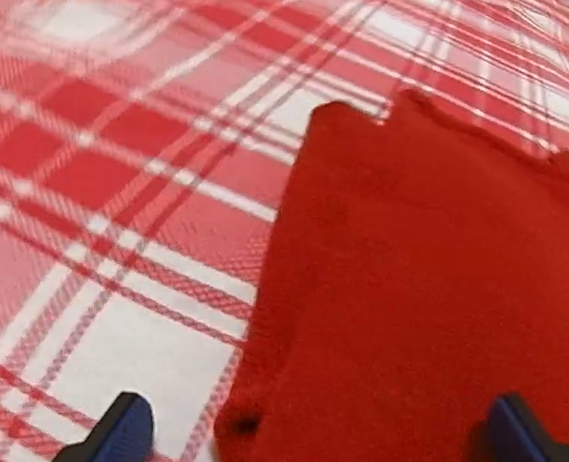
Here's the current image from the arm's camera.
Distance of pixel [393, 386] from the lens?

4.9 inches from the camera.

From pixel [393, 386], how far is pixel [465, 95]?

It's about 9.6 inches.

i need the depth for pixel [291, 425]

Approximately 4.5 inches.

